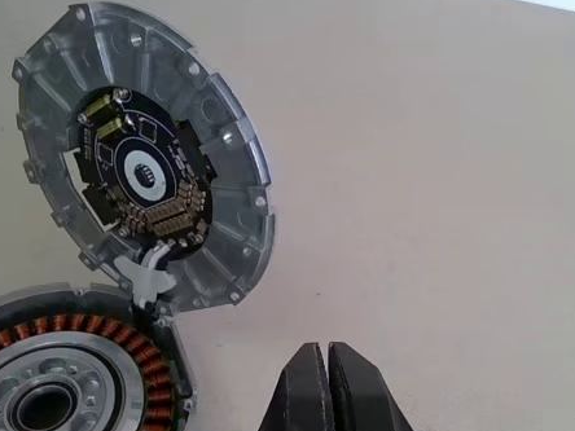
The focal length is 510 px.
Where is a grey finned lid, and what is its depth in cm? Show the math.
Position in the image: (105, 44)
Opposite edges: (54, 26), (240, 299)
Apparent span = √((240 - 54)² + (299 - 26)²) = 330 px
Actual span ≈ 8.9 cm
Distance from the camera = focal length × actual span / apparent span = 510 × 8.9 / 330 = 13.8 cm
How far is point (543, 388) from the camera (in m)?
0.19
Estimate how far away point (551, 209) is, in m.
0.27
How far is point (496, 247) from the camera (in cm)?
24.4
